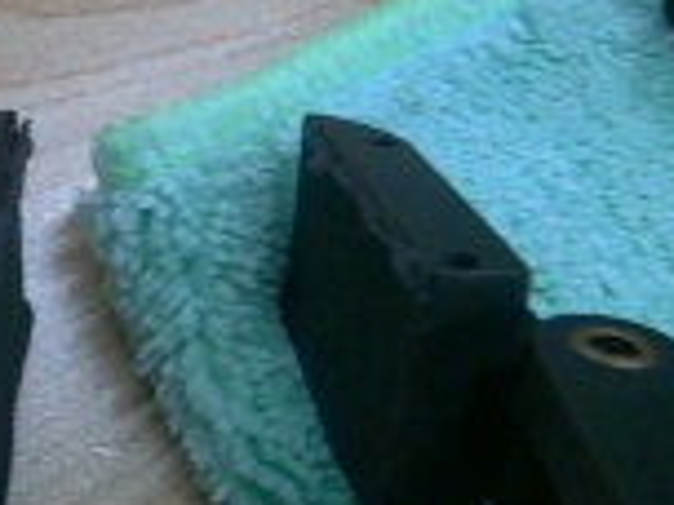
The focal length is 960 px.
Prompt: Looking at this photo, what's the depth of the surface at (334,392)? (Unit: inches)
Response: 3.5

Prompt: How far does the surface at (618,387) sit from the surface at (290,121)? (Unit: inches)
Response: 1.9

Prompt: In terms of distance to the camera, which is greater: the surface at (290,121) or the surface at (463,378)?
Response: surface at (290,121)

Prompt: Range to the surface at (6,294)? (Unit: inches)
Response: 3.2

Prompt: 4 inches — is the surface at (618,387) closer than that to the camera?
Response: yes

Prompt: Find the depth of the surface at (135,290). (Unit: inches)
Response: 3.8

